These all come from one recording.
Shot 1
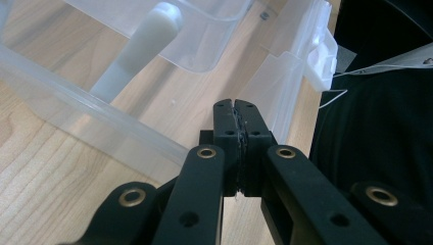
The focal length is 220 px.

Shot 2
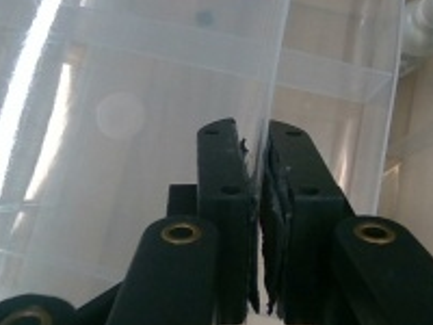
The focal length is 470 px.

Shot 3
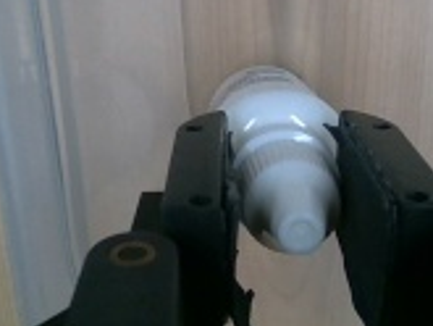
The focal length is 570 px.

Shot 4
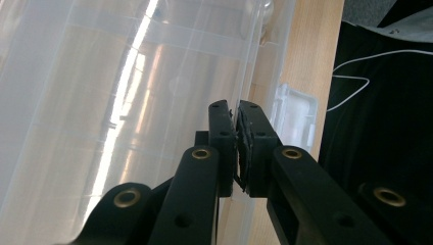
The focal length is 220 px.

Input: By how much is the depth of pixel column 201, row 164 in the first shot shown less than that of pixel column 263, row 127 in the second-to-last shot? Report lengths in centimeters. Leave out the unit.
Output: 3.5
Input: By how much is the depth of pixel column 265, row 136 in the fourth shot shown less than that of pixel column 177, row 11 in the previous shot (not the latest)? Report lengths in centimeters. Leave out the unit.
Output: 7.9
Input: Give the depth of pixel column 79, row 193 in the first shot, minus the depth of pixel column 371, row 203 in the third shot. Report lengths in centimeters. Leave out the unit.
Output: 8.3
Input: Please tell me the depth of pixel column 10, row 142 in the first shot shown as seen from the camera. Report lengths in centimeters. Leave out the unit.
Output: 16.6
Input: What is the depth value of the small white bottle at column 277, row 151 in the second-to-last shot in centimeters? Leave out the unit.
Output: 9.7
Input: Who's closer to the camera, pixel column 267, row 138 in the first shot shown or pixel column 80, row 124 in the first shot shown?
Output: pixel column 267, row 138 in the first shot shown
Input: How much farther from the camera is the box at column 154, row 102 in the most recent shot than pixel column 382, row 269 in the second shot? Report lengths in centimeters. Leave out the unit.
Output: 14.7
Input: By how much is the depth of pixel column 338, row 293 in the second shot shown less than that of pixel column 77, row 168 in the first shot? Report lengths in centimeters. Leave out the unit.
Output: 9.3
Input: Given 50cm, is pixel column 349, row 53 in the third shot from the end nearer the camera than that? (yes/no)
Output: Yes.
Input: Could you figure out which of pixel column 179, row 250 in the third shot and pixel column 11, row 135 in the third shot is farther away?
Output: pixel column 11, row 135 in the third shot
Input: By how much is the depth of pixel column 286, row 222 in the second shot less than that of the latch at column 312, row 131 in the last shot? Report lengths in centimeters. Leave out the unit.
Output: 10.9
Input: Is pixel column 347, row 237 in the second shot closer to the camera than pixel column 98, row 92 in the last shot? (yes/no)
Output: Yes.
